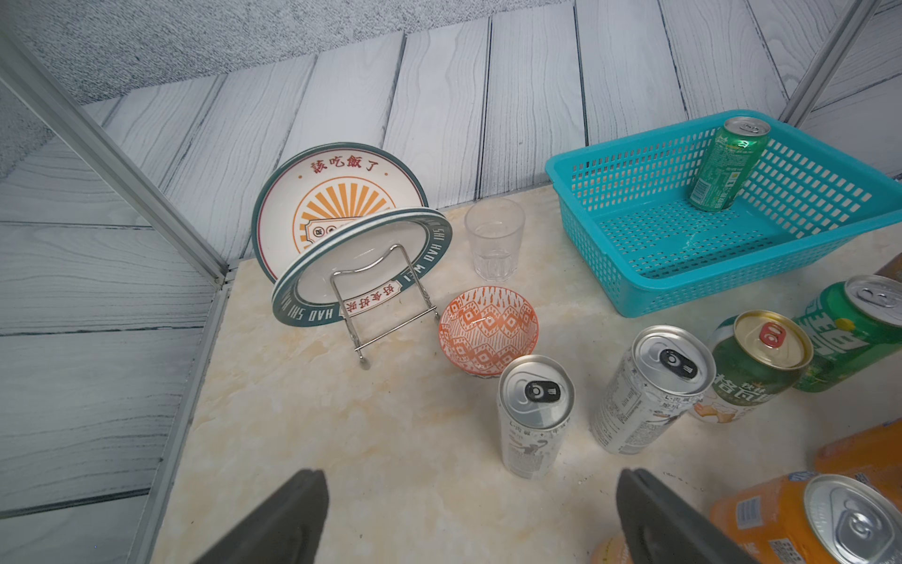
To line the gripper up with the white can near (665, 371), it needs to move 0.143 meters right.
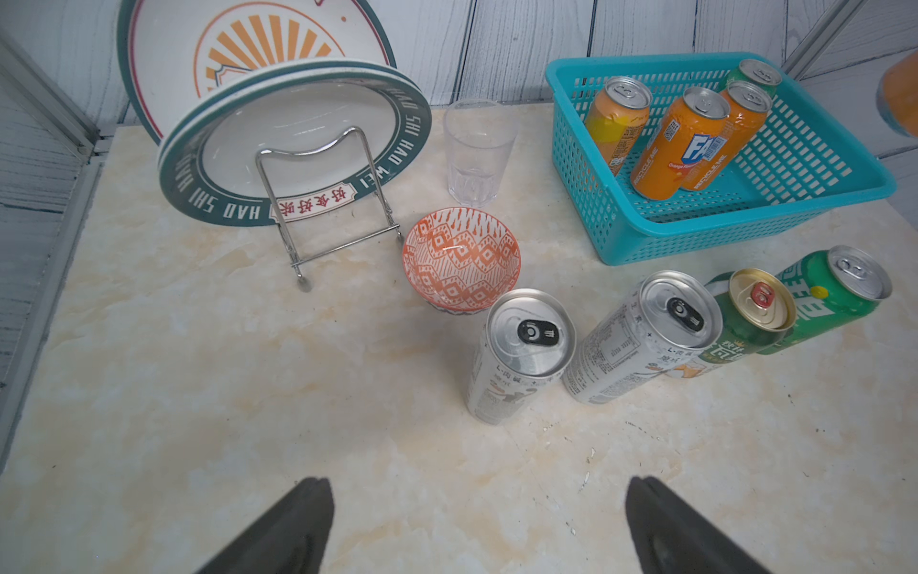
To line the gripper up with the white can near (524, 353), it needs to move 0.030 meters right.
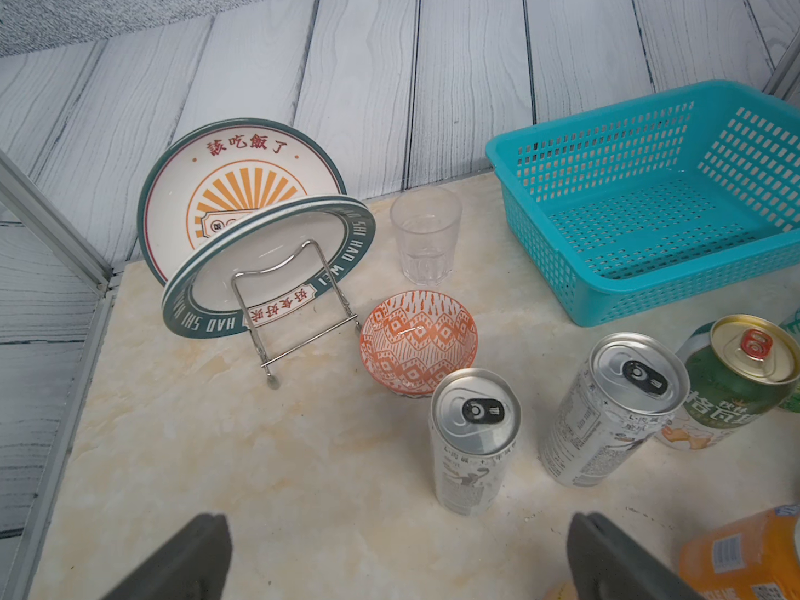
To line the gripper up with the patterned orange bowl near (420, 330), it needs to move 0.036 meters right.
